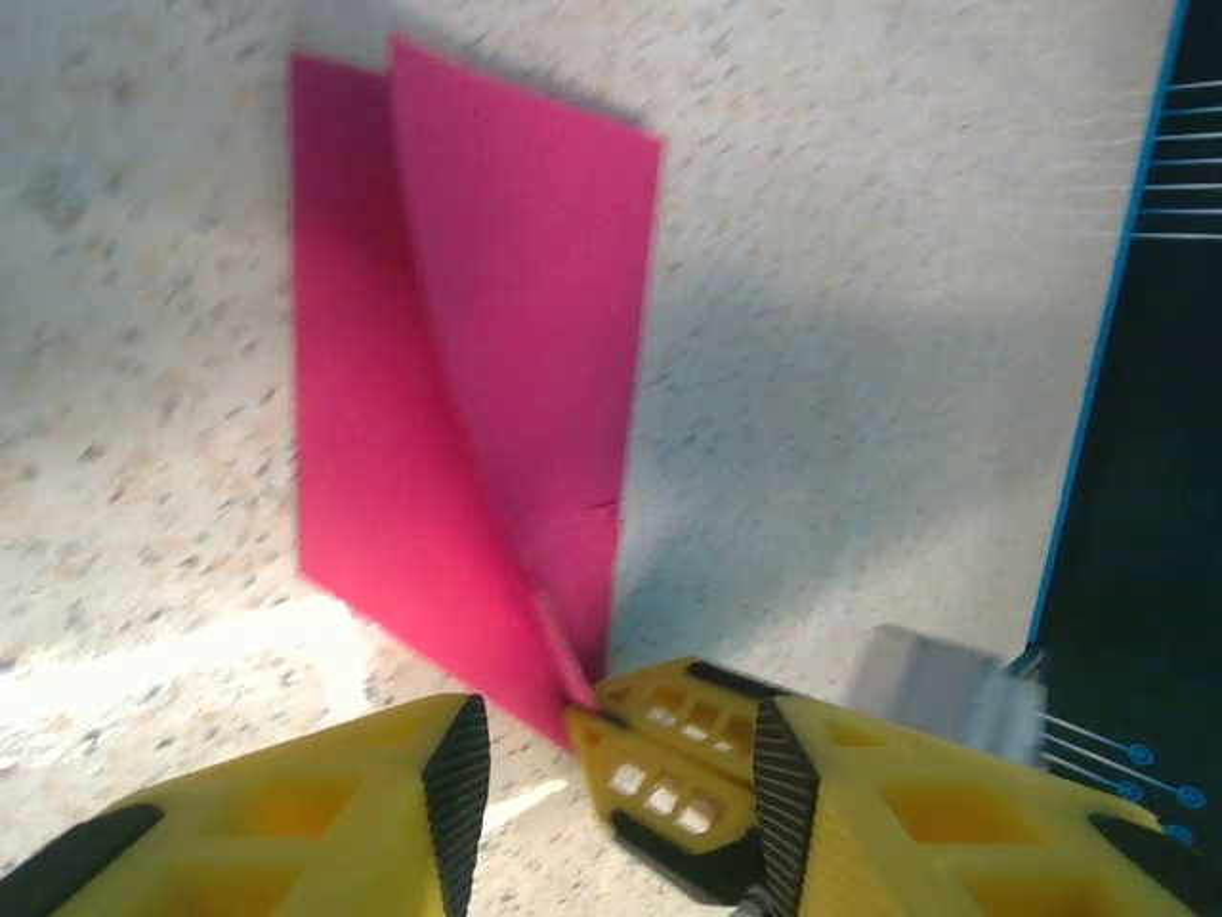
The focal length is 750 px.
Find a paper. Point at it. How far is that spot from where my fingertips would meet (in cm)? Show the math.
Where the fingertips would meet: at (621, 730), depth ≈ 9.3 cm
Paper: at (468, 339), depth ≈ 17.0 cm
Forward = object depth - fingertip depth = 17.0 - 9.3 = 7.7 cm
Right of the fingertips ≈ -3.4 cm
Down from the fingertips ≈ -6.1 cm
Distance = √(forward² + right² + down²) = √(7.7² + (-3.4)² + (-6.1)²) = 10.4 cm
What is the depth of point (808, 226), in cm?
25.7
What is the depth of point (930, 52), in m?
0.290
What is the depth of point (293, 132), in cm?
13.5
